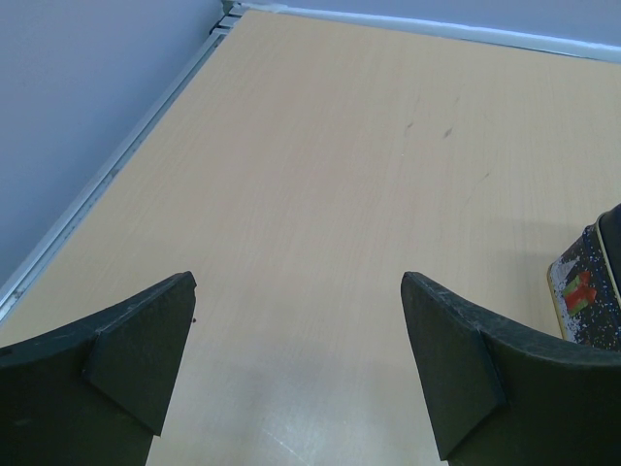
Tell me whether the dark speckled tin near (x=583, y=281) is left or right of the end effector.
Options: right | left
right
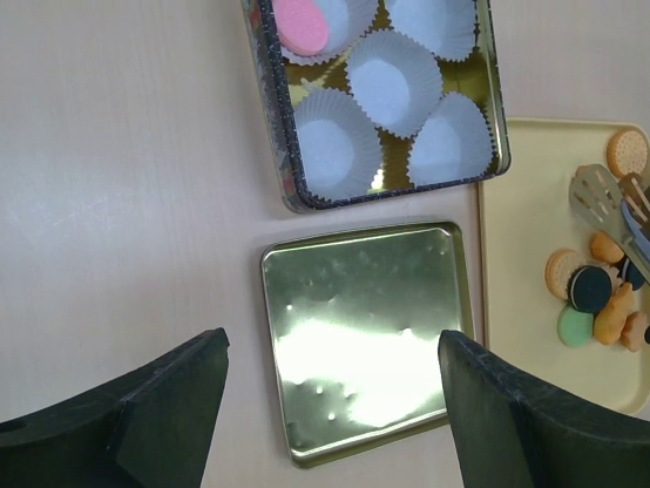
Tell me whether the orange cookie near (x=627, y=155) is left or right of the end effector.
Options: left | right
right
